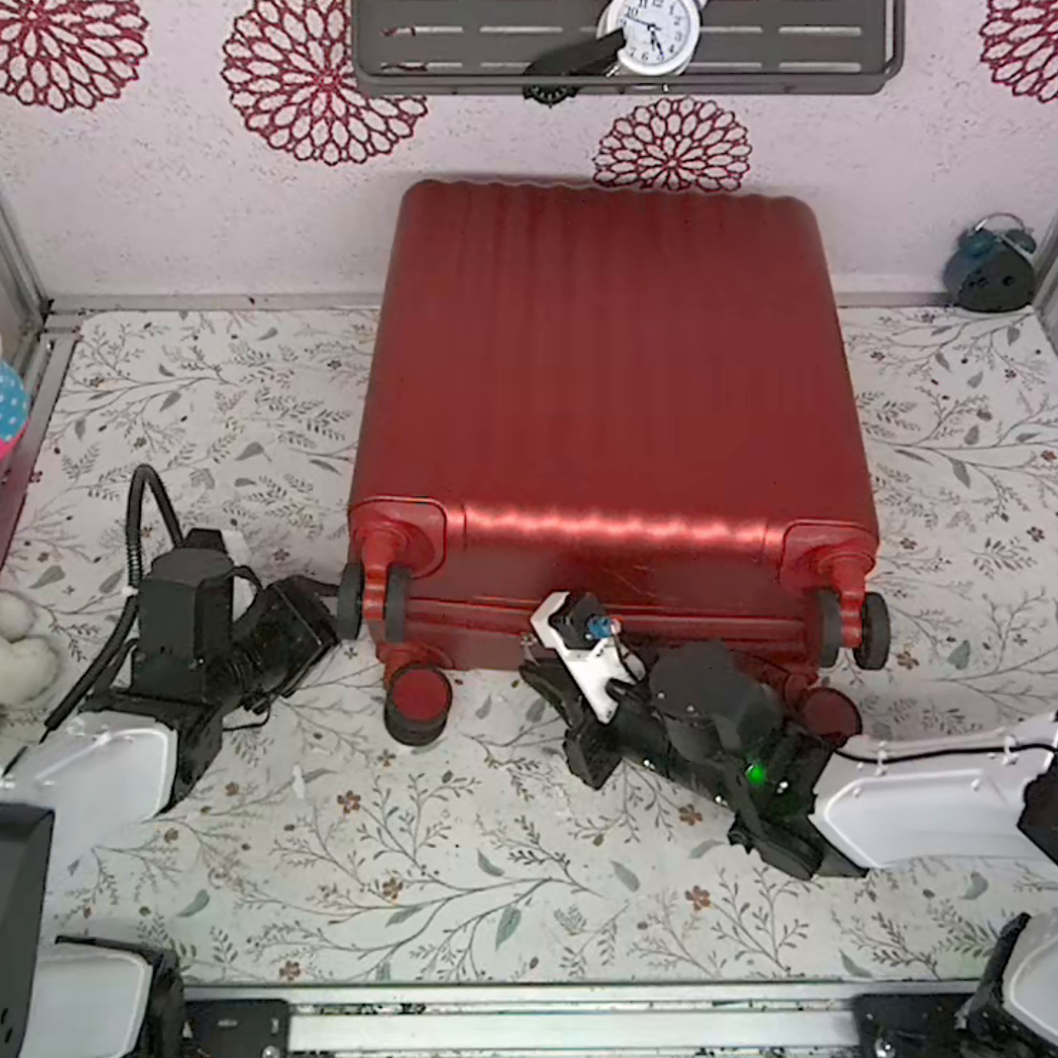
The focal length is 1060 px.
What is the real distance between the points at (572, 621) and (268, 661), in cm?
23.6
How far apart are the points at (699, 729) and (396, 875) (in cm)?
31.2
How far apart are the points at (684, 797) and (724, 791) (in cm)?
18.1
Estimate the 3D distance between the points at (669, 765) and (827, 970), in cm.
22.5
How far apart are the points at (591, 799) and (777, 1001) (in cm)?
19.6
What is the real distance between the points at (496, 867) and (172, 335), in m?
0.688
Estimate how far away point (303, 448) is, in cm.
111.0
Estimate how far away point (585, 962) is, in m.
0.798
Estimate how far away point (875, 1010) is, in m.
0.777
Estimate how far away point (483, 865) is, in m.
0.843
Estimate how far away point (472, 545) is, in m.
0.770
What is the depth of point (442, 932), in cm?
81.3
